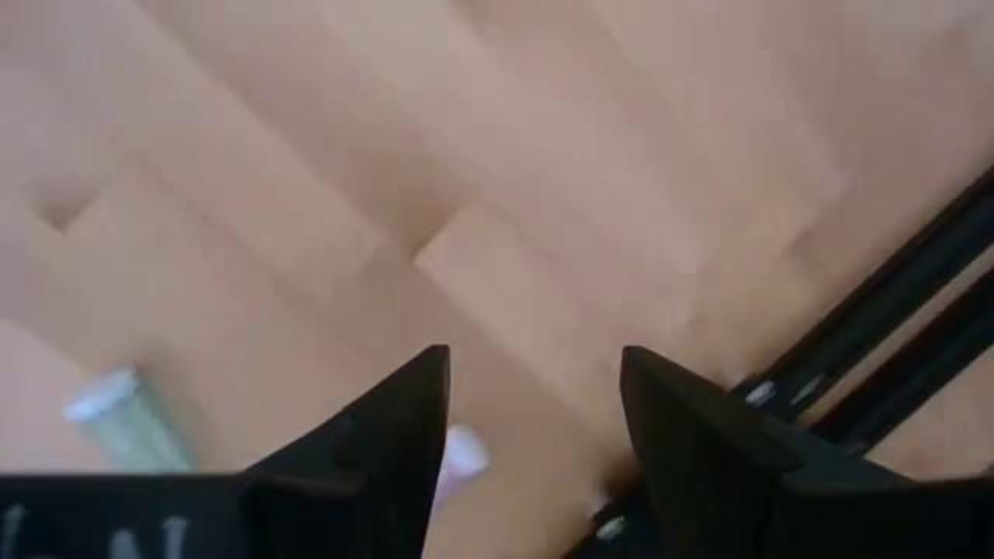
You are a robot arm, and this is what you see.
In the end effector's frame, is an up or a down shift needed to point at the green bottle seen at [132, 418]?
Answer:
Move down.
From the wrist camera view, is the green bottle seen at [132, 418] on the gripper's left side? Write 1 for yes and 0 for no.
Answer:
1
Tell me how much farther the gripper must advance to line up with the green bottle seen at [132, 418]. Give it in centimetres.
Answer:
I'd say 9.4cm.
